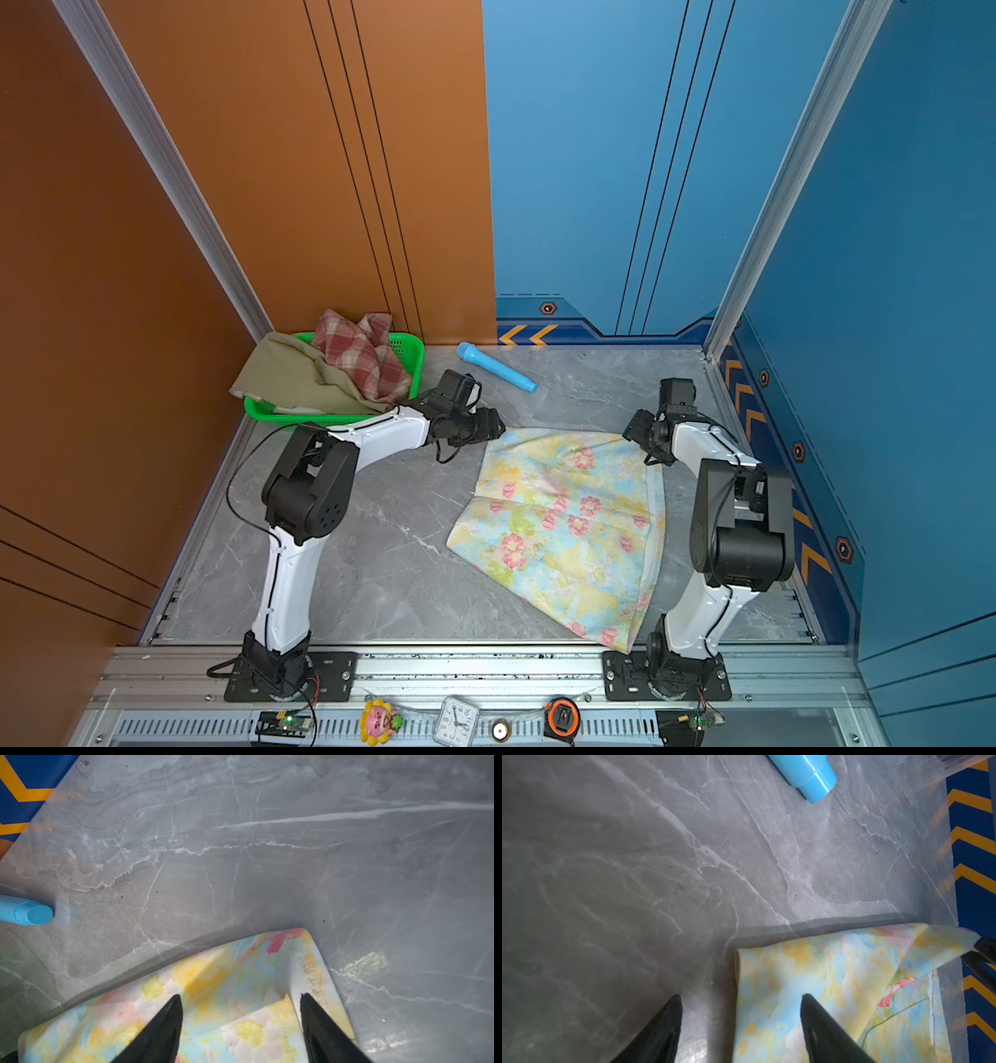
- What lateral correction lines the TCP up with the light-blue tube at pixel (809, 773), in millimetres? Reply in plain English.
- The lateral move that lines the hand up with the light-blue tube at pixel (809, 773) is 53 mm right.
- vertical distance from gripper axis to the light-blue tube at pixel (809, 773) (end-effector frame), in millimetres? Reply in plain English.
- Relative to where the jaws point in the wrist view, the light-blue tube at pixel (809, 773) is 113 mm up.
- Estimate how much forward motion is left before the fingertips come level with the light-blue tube at pixel (809, 773). Report lengths in millimetres. Reply in plain English.
- The fingertips would draw level with the light-blue tube at pixel (809, 773) after a forward move of 96 mm.
